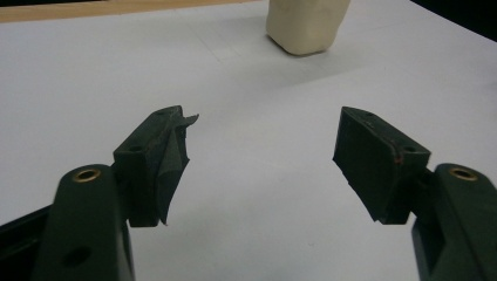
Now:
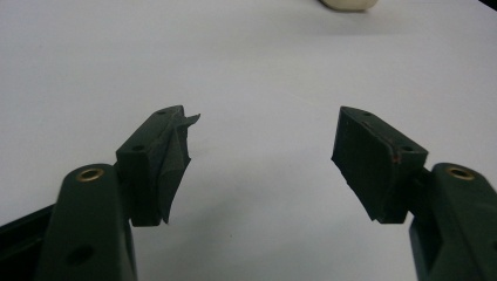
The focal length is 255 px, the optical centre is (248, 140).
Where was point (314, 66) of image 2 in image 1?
[278, 122]
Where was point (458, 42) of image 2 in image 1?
[414, 65]
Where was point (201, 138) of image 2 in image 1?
[180, 221]
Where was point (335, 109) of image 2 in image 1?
[297, 165]
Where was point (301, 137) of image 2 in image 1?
[267, 201]
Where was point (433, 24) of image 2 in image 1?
[389, 49]
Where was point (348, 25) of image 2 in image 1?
[309, 69]
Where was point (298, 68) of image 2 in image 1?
[263, 128]
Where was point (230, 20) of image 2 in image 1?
[200, 89]
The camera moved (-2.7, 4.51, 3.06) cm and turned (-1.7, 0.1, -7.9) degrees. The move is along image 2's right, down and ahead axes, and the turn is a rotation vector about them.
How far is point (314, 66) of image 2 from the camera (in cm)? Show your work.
Match in image 1: (278, 122)
Lens distortion: small
Corrected for the turn = (278, 122) rotated by (1.7, -0.1, 7.9) degrees = (280, 119)
Parallax in y = 119 - 66 = 53 px
Pixels from centre = 119 - 140 = -21 px
Depth = (focal length · move down - pixels from centre · move ahead) / parallax = (255 · 4.51 - (-21) · 3.06) / 53 = (1150.05 - (-64.26)) / 53 = 1214.31 / 53 = 22.9 cm
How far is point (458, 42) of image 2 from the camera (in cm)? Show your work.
Match in image 1: (414, 65)
Lens distortion: small
Corrected for the turn = (414, 65) rotated by (1.7, -0.1, 7.9) degrees = (424, 81)
Parallax in y = 81 - 42 = 39 px
Pixels from centre = 81 - 140 = -59 px
Depth = (focal length · move down - pixels from centre · move ahead) / parallax = (255 · 4.51 - (-59) · 3.06) / 39 = (1150.05 - (-180.54)) / 39 = 1330.59 / 39 = 34.1 cm
